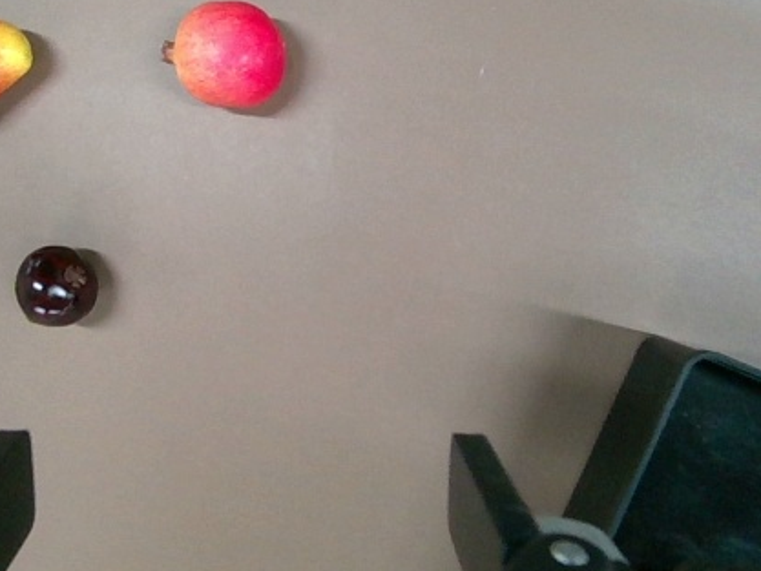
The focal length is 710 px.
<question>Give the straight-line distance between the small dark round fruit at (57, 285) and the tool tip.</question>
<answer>about 0.383 m</answer>
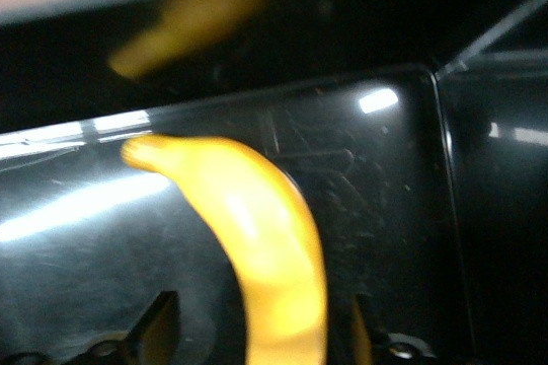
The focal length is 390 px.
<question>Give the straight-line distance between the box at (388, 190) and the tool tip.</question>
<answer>about 0.082 m</answer>
